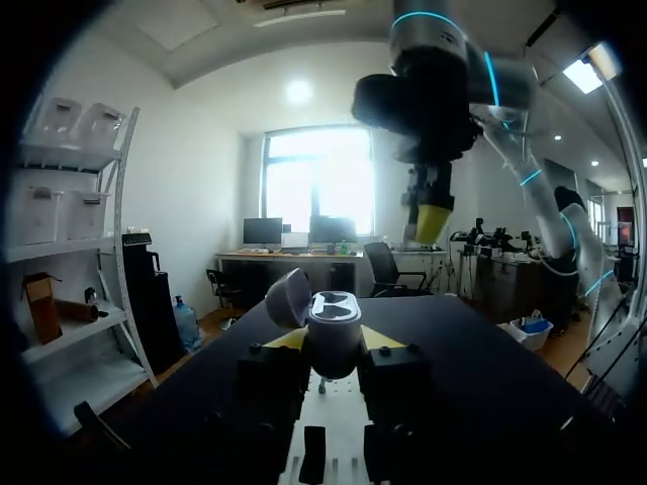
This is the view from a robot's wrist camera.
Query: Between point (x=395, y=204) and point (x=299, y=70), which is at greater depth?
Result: point (x=395, y=204)
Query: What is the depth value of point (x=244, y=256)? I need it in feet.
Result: about 7.2 feet
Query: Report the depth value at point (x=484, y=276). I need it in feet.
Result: about 5.4 feet
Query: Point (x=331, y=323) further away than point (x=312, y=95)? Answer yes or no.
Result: no
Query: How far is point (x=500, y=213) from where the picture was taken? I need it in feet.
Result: about 6.4 feet
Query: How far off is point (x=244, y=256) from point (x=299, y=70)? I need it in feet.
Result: about 6.6 feet
